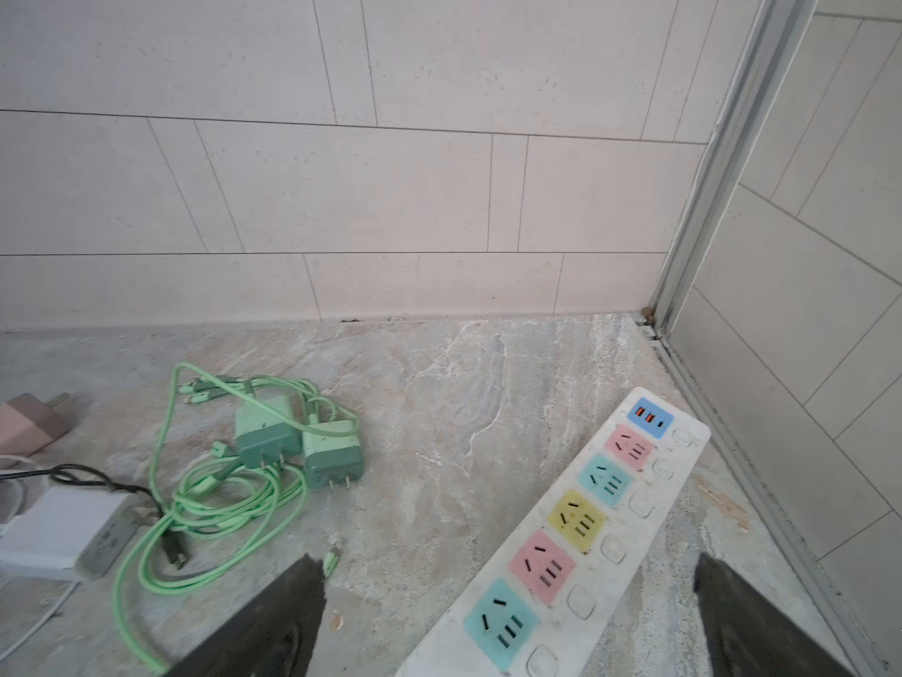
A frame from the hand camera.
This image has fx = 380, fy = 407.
[request] Say whether the long white power strip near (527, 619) is less than 0.1 meters from the pincer tips.
[reply] no
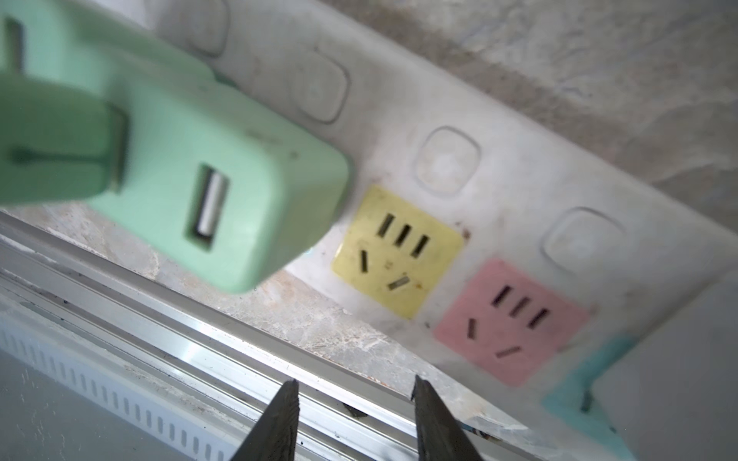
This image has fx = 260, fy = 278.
[request] Say whether the long power strip near (559, 258) is less than 0.05 meters from the pincer tips.
[reply] no
